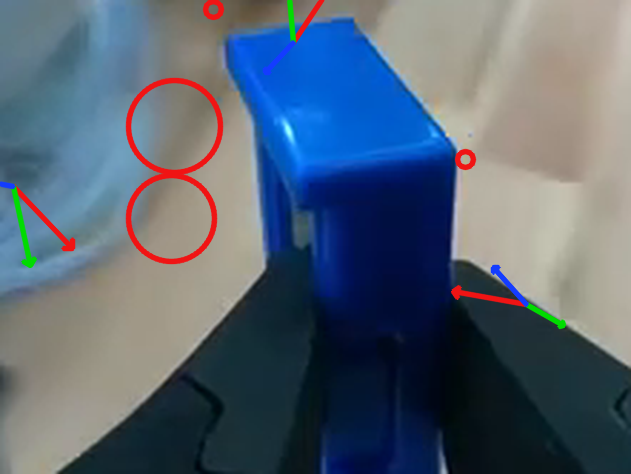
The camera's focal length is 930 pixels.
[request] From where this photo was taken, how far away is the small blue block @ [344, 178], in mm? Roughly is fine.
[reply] 85 millimeters
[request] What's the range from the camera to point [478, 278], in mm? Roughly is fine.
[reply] 101 millimeters
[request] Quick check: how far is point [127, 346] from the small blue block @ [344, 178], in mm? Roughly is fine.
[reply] 220 millimeters
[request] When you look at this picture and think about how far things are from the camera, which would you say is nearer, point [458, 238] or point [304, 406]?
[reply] point [304, 406]
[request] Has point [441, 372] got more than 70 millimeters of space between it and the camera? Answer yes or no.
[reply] yes
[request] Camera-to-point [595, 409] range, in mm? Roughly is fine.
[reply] 72 millimeters
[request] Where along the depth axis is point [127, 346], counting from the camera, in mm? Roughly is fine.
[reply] 292 millimeters
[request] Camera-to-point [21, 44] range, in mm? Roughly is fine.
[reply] 228 millimeters
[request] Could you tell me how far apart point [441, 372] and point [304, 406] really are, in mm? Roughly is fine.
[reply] 25 millimeters
